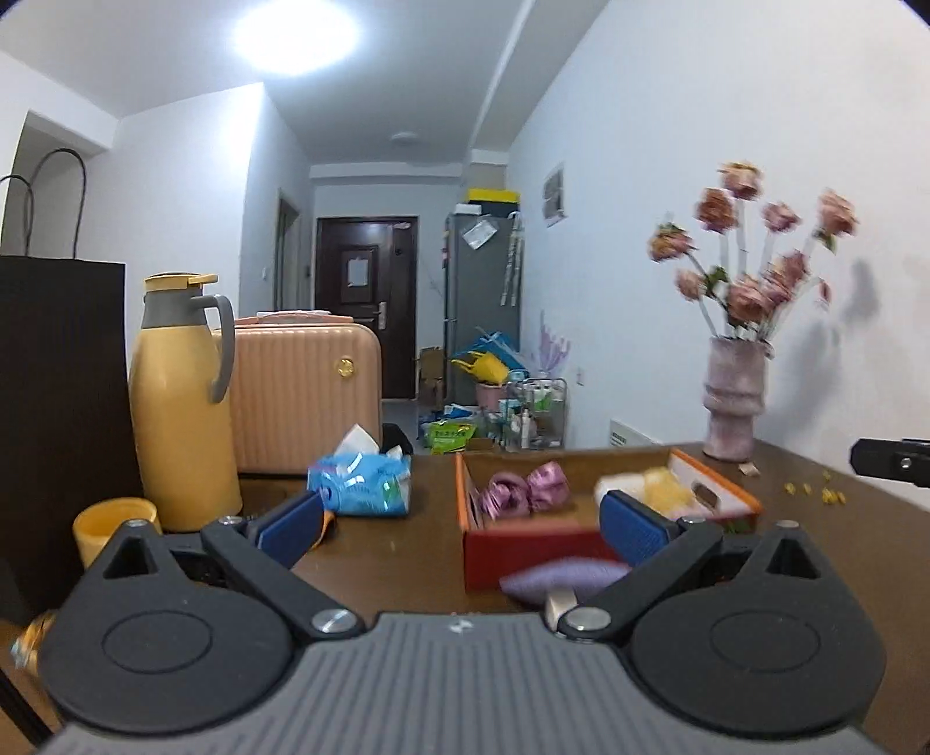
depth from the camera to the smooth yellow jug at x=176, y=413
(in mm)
Roughly 419 mm.
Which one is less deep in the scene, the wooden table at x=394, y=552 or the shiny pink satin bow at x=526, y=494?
Looks like the wooden table.
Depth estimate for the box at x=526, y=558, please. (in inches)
It's 14.7 in away.
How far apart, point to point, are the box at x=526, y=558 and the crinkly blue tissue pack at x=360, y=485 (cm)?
Close to 24.3 cm.
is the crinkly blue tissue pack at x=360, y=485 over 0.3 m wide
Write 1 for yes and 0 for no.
0
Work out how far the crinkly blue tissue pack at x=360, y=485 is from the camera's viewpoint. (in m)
About 0.524 m from the camera.
